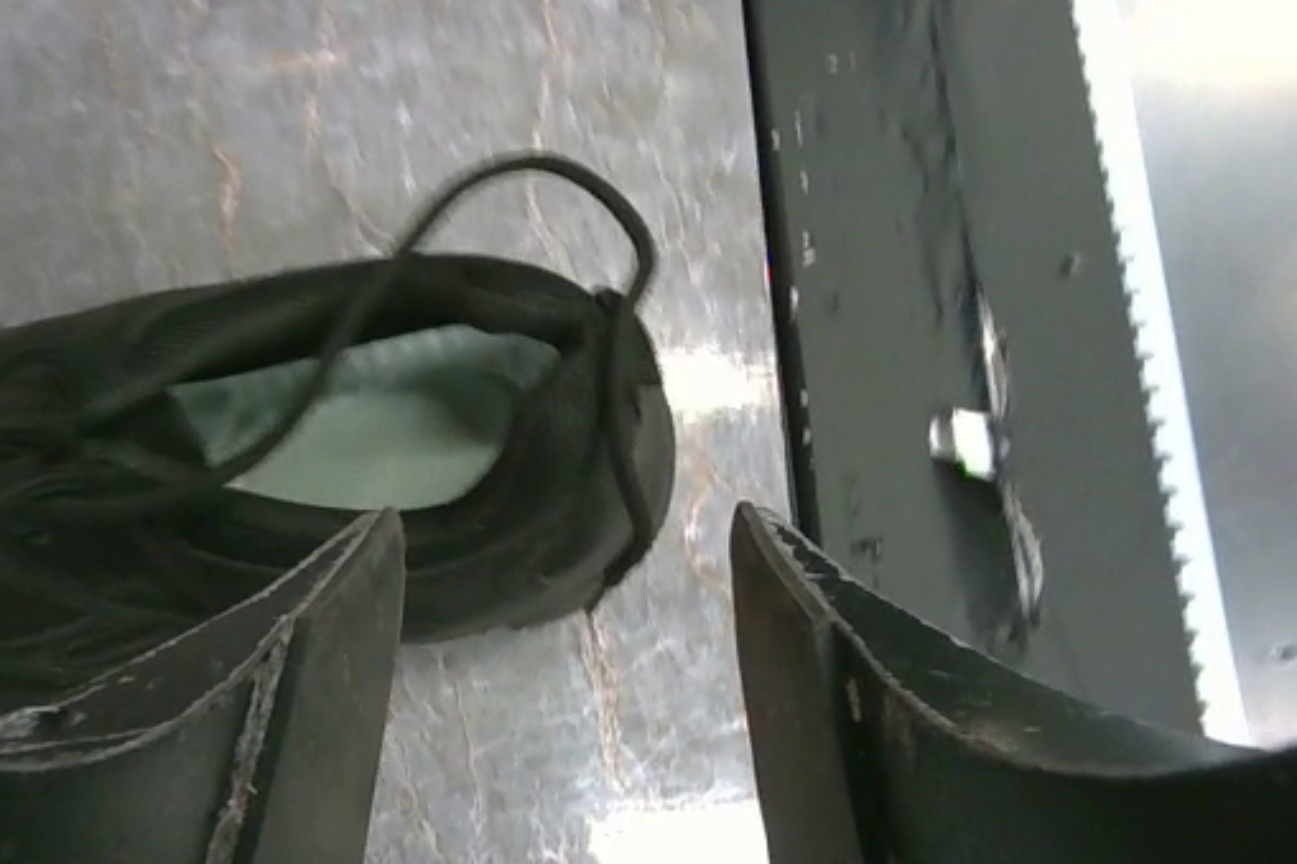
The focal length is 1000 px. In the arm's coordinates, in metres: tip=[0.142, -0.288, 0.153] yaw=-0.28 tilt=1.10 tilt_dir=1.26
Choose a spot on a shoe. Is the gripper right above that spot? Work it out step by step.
Shoe: pixel (118, 467)
Spot straight below the gripper: (550, 563)
Gap right in the picture ≈ -0.079 m
Gap up in the picture ≈ 0.014 m
Picture right, in the arm's axes = (cos(yaw), sin(yaw)) = (cos(-0.28), sin(-0.28)) = (0.961, -0.276)
Picture up, in the arm's axes = (-sin(yaw), cos(yaw)) = (0.276, 0.961)
Move = gap right × picture right + gap up × picture up = -0.079 × (0.961, -0.276) + 0.014 × (0.276, 0.961) = (-0.072, 0.035) m
New position = tip + move = (0.142, -0.288) + (-0.072, 0.035) = (0.070, -0.253) m
Length of the move = √((-0.072)² + 0.035²) = 0.080 m
Lined up (within 0.02 m)? 0.080 ≥ 0.02, so no
